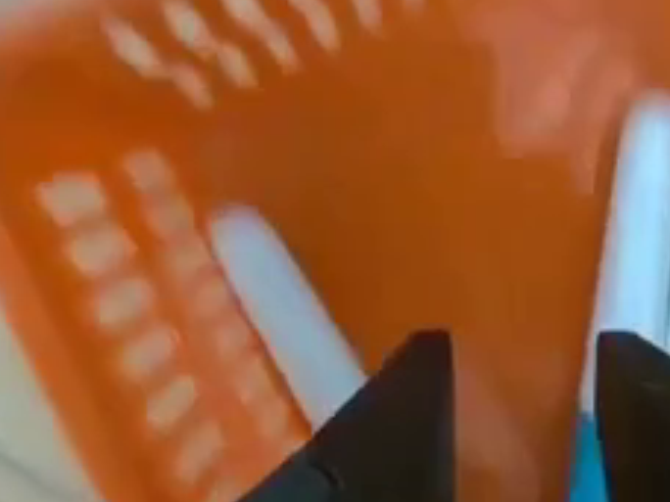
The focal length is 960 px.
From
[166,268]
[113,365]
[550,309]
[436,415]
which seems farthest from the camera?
[550,309]

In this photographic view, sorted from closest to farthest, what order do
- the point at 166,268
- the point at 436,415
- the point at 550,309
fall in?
1. the point at 436,415
2. the point at 166,268
3. the point at 550,309

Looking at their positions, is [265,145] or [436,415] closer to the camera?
[436,415]

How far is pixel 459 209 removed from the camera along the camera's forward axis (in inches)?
6.22

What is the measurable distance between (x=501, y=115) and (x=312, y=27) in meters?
0.035

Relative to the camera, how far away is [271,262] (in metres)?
0.155

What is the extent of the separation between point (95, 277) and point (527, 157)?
73 mm

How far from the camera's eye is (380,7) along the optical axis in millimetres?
147

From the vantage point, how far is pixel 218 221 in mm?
156

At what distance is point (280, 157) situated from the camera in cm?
15.8

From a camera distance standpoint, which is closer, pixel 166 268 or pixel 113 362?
pixel 113 362

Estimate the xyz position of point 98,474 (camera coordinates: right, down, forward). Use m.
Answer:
(-0.026, 0.025, 0.110)

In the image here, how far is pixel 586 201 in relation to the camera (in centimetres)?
15.6

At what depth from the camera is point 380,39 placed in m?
0.153

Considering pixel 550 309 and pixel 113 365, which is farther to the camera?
pixel 550 309

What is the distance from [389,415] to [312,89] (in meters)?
0.084

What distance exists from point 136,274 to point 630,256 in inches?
2.93

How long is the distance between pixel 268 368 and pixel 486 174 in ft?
0.155

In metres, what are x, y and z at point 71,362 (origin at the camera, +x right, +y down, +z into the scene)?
(-0.028, 0.012, 0.109)

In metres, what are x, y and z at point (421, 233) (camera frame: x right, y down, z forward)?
(0.015, -0.003, 0.159)

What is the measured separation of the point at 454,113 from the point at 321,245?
1.22 inches

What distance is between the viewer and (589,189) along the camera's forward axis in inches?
6.13

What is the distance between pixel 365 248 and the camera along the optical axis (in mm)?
160
